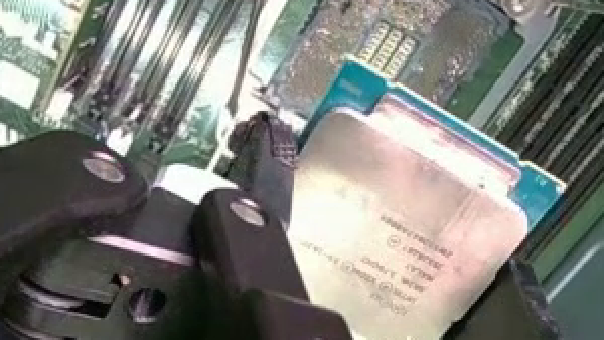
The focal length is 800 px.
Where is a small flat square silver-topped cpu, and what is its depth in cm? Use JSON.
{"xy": [407, 250], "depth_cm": 14.9}
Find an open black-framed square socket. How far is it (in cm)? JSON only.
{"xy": [387, 17], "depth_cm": 23.4}
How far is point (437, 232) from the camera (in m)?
0.15
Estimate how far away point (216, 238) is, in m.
0.11
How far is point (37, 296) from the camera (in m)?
0.10
